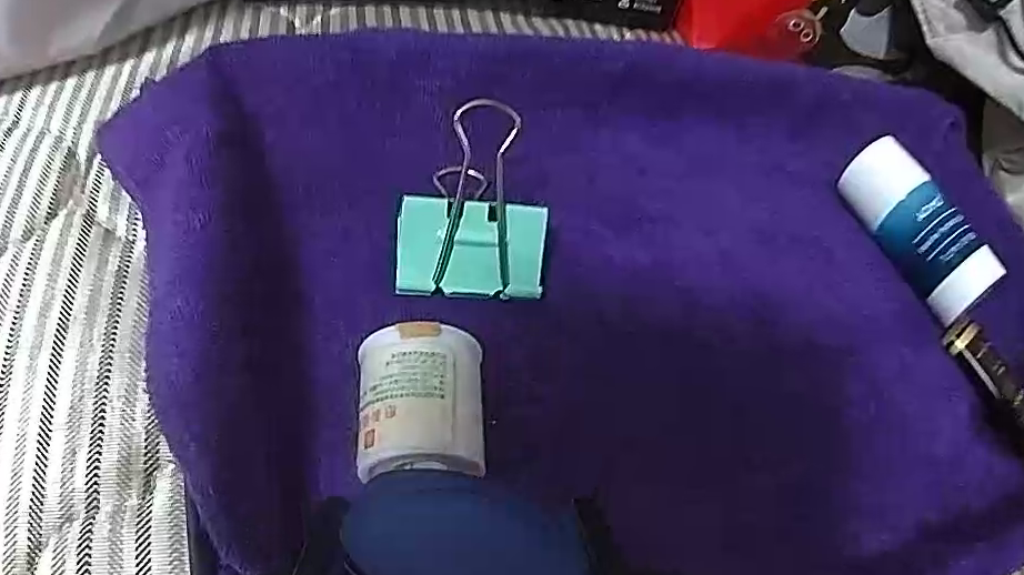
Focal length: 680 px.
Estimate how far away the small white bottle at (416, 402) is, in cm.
14.8
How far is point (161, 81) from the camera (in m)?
0.186
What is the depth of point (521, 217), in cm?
18.9
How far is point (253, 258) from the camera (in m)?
0.174
